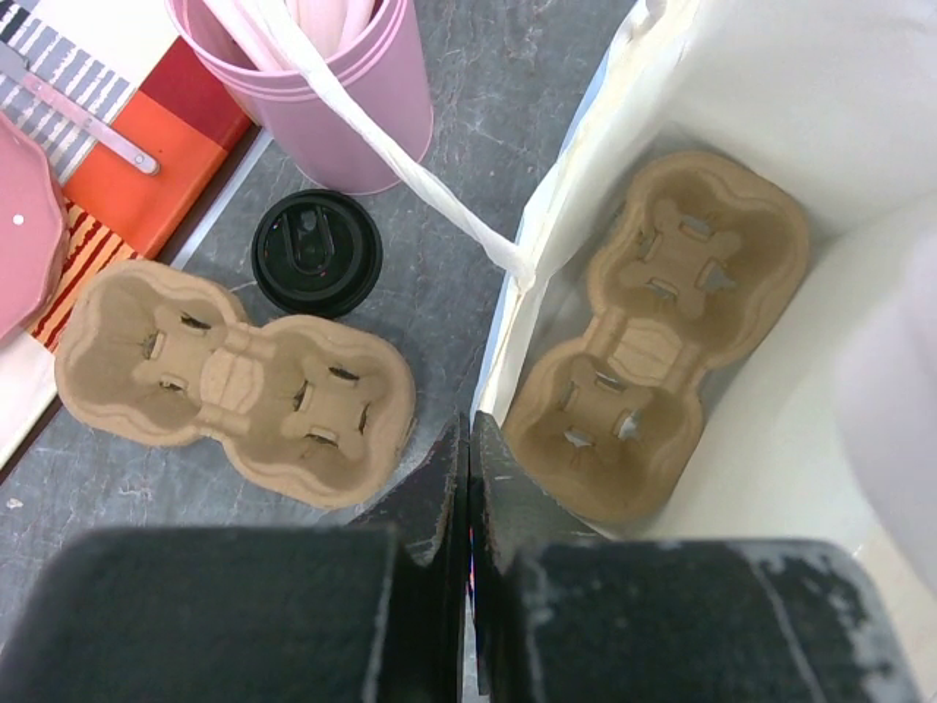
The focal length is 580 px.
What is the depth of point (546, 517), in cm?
8.4
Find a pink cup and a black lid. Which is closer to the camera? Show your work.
Pink cup: pixel (382, 72), depth ≈ 27.8 cm
Black lid: pixel (316, 252), depth ≈ 38.1 cm
Depths: 27.8 < 38.1
Closer to the camera: pink cup
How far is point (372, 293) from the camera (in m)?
0.395
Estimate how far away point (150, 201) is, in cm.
39.6
